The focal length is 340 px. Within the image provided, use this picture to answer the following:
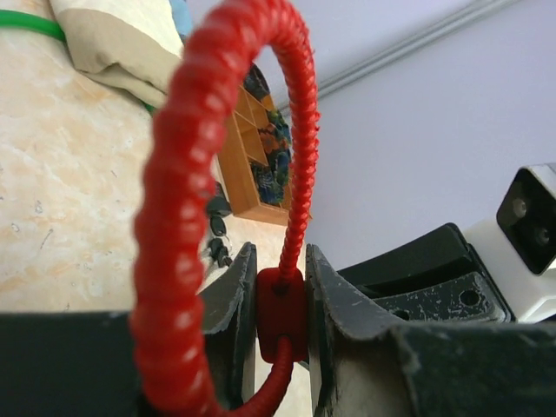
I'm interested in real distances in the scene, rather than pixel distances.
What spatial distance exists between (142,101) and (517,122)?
734 mm

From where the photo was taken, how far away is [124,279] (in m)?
0.306

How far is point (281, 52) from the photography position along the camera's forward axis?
7.3 cm

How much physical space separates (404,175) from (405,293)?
0.664m

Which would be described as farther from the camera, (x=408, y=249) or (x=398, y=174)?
(x=398, y=174)

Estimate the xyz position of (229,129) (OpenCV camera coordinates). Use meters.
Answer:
(-0.086, -0.129, 0.554)

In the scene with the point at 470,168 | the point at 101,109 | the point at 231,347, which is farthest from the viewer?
the point at 470,168

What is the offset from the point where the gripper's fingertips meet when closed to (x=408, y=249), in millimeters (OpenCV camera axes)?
(66, 2, 31)

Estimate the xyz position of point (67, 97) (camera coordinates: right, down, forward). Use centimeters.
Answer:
(-20.6, -10.7, 32.2)

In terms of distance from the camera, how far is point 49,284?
0.244 meters

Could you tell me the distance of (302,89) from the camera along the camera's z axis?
8.5 cm

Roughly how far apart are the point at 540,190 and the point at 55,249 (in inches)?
12.28

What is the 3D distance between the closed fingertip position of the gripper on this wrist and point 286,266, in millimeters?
28

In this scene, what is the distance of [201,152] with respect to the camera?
0.048 meters

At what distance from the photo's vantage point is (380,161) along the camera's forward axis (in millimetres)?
815

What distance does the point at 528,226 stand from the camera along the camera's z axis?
6.31 inches

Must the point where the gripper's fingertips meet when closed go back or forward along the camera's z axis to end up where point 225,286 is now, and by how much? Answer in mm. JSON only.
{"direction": "back", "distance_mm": 52}

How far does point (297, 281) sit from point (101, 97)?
1.131ft

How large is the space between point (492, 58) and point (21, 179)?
0.889m

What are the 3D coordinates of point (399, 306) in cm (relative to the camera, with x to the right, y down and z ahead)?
(5.6, 4.7, 16.2)

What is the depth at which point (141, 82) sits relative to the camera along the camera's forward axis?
0.386m

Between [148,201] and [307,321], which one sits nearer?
[148,201]

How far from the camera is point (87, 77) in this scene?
1.165 ft

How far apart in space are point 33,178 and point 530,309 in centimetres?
33.7

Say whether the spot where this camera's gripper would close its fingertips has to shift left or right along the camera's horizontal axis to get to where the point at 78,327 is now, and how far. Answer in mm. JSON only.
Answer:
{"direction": "left", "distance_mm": 22}

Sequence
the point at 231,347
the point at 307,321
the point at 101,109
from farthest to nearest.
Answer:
the point at 101,109 → the point at 307,321 → the point at 231,347

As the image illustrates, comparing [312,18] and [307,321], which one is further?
[312,18]
